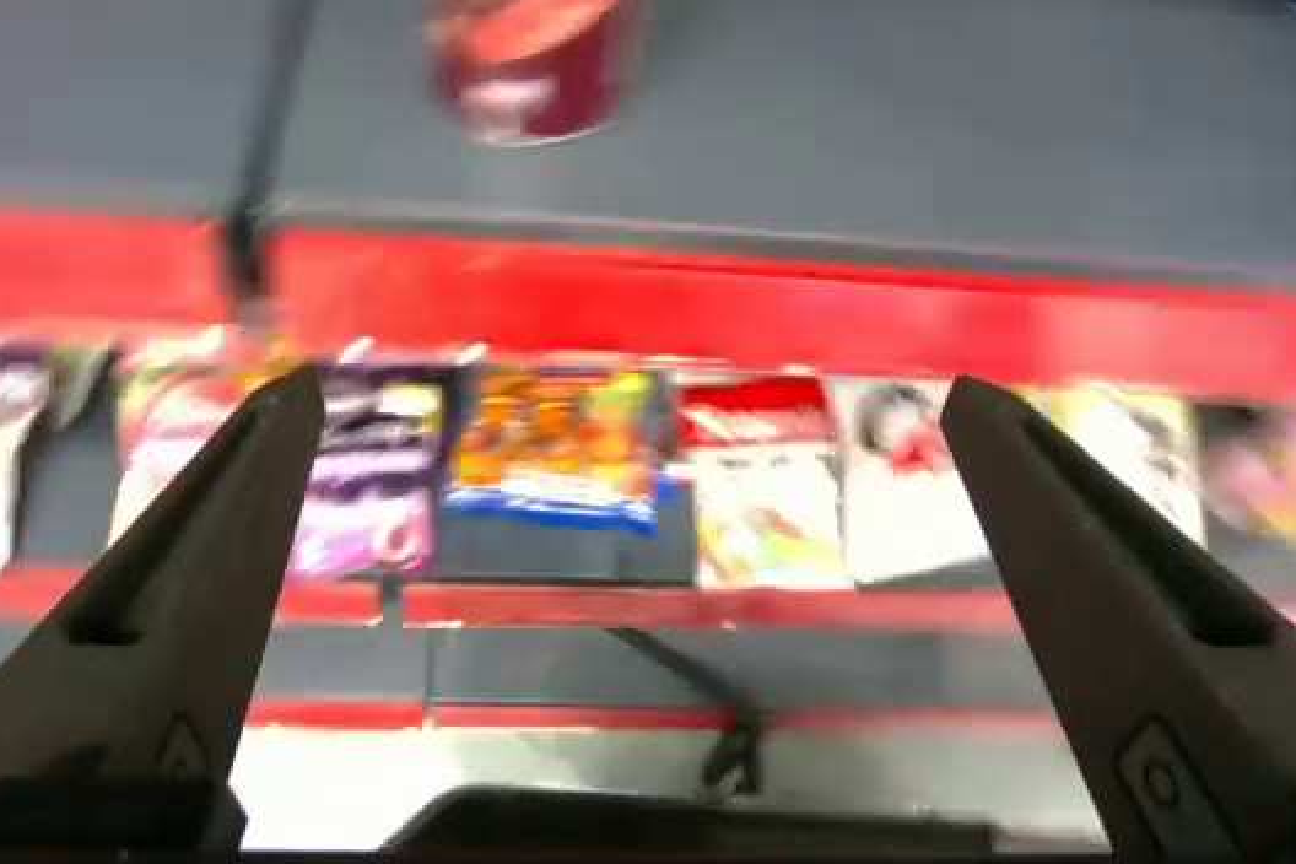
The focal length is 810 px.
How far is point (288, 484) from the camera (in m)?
0.118
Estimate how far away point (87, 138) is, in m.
0.233
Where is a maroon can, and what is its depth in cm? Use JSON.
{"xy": [533, 40], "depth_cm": 21.5}
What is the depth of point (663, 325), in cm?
24.8
